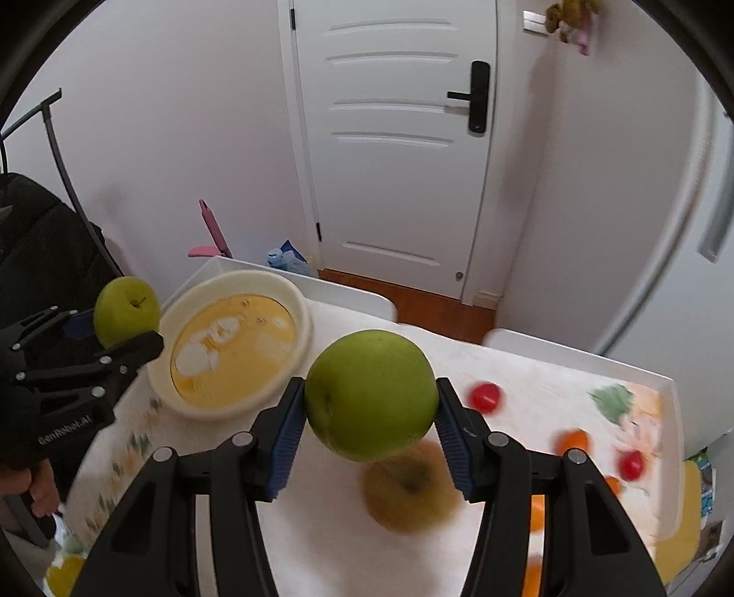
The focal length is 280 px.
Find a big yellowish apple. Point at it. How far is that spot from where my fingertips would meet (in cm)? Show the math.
Where the fingertips would meet: pixel (370, 391), depth ≈ 12.9 cm
Big yellowish apple: pixel (370, 388), depth ≈ 9.3 cm
Ahead = object depth - fingertip depth = 9.3 - 12.9 = -3.6 cm
Right of the fingertips ≈ 0.0 cm
Down from the fingertips ≈ -1.1 cm
Distance = √(ahead² + right² + down²) = √((-3.6)² + 0.0² + (-1.1)²) = 3.8 cm
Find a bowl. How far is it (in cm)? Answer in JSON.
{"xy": [269, 284], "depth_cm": 32.9}
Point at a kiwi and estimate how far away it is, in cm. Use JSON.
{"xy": [408, 492], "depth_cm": 14.5}
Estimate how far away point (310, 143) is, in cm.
102.7
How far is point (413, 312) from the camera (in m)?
1.31
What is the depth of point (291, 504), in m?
0.18
